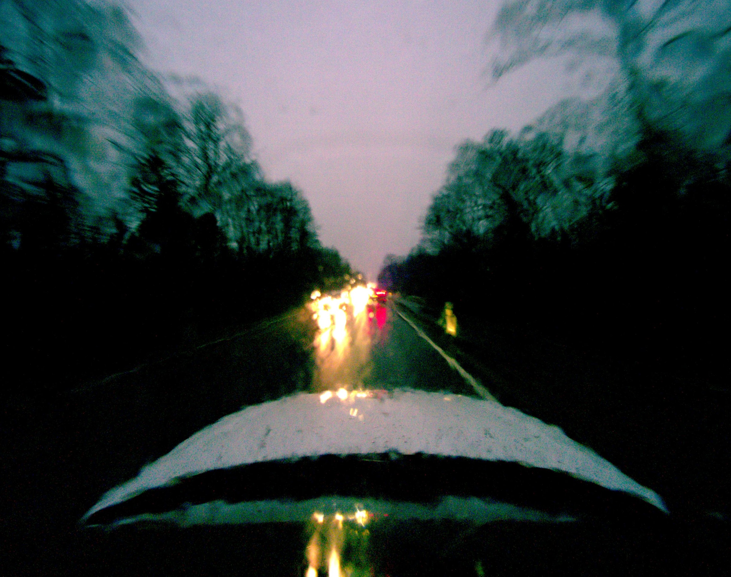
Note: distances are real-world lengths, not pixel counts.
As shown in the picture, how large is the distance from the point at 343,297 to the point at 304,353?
653 inches

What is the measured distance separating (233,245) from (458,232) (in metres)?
25.3

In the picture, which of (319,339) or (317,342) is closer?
(317,342)

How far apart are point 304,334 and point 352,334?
170 cm

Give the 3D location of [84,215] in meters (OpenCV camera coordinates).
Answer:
(-12.97, -3.17, 12.40)

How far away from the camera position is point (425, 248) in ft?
117

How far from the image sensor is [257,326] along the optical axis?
12108 mm

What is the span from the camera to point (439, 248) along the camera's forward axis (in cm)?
3308

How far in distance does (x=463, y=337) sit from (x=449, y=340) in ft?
3.05

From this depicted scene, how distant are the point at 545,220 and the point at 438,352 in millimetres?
29115

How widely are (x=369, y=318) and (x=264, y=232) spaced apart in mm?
17574

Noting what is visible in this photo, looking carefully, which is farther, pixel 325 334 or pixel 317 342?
pixel 325 334

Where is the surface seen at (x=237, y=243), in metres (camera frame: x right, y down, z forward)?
(-17.22, -5.57, 35.37)

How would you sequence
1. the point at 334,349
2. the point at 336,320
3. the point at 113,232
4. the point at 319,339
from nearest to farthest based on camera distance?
the point at 334,349
the point at 319,339
the point at 113,232
the point at 336,320

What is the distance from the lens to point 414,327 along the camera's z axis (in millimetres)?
10893

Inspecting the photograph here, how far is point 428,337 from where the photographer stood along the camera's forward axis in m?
8.50

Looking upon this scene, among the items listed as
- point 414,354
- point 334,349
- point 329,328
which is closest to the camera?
point 414,354

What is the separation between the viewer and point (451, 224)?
2165 cm

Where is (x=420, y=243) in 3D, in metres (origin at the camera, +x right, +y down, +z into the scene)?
(6.57, -5.65, 36.38)

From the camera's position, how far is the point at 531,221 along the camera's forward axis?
2176 centimetres

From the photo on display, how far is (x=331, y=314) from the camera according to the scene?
22.9 meters

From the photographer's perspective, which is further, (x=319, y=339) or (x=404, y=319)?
(x=404, y=319)

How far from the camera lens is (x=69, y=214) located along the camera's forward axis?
12.1 m
